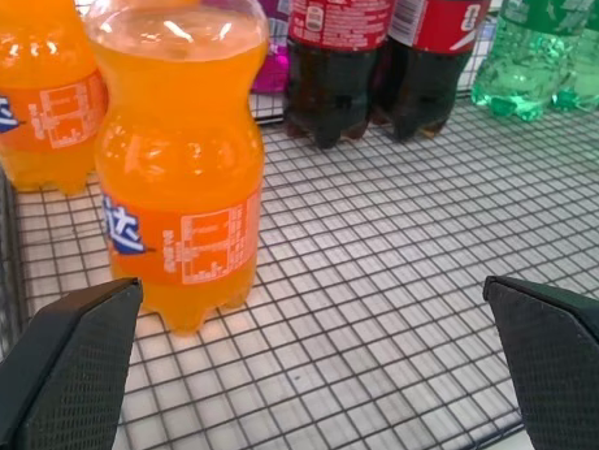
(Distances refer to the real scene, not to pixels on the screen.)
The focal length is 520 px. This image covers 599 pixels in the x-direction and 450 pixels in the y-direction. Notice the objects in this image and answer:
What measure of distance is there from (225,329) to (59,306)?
0.153m

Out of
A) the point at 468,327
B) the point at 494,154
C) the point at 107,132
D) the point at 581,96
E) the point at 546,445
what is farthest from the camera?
the point at 581,96

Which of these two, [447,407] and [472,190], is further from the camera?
[472,190]

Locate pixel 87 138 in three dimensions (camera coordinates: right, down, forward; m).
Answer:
(-0.115, -0.047, 0.272)

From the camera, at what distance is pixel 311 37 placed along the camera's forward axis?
0.306 meters

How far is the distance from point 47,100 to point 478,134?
30.8 centimetres

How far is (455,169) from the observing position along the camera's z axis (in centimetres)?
36.0

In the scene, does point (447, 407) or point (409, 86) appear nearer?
point (447, 407)

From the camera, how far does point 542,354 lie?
85 mm

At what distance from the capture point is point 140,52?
148 mm

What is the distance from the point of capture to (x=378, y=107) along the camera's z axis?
1.205ft

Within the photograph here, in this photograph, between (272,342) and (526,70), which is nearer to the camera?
(272,342)

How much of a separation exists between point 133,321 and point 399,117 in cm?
29.7

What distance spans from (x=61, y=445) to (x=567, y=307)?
0.075 meters

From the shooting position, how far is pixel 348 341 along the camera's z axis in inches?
9.00

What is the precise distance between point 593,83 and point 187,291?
1.344 feet

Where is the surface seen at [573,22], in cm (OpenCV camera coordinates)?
(19.3, -14.3, 37.8)

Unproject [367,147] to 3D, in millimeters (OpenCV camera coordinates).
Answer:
(47, -55, 372)

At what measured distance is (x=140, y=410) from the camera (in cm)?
19.1

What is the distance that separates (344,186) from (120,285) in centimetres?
24.7

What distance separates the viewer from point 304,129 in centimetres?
34.2

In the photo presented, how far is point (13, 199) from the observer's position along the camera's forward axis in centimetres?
27.0

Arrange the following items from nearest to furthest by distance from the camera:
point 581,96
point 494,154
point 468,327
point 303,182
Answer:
point 468,327 < point 303,182 < point 494,154 < point 581,96
